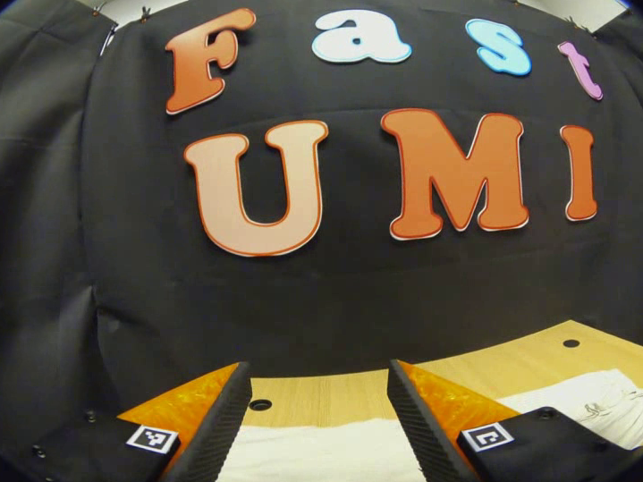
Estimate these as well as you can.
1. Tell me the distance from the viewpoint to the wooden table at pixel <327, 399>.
46.3 cm
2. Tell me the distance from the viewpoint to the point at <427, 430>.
8.6 cm
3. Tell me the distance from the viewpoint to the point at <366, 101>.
50.8 cm
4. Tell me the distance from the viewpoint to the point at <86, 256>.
52.6 cm
